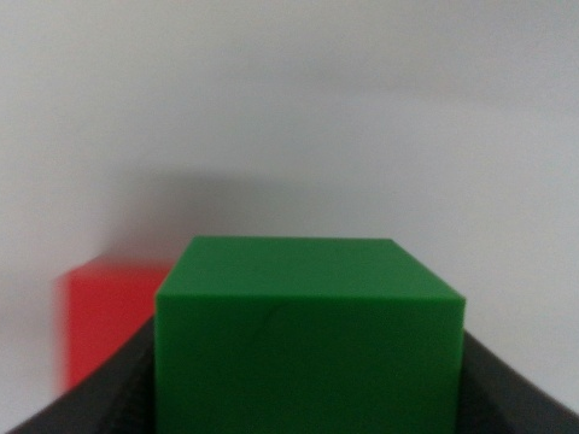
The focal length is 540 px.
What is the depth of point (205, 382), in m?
0.10
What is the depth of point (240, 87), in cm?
24.5
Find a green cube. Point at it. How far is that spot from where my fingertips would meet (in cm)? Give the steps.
Where the fingertips would meet: at (294, 361), depth ≈ 11.9 cm
Green cube: at (308, 324), depth ≈ 9.5 cm
Ahead = object depth - fingertip depth = 9.5 - 11.9 = -2.4 cm
Right of the fingertips ≈ 0.1 cm
Down from the fingertips ≈ -1.3 cm
Distance = √(ahead² + right² + down²) = √((-2.4)² + 0.1² + (-1.3)²) = 2.7 cm
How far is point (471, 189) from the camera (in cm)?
25.7
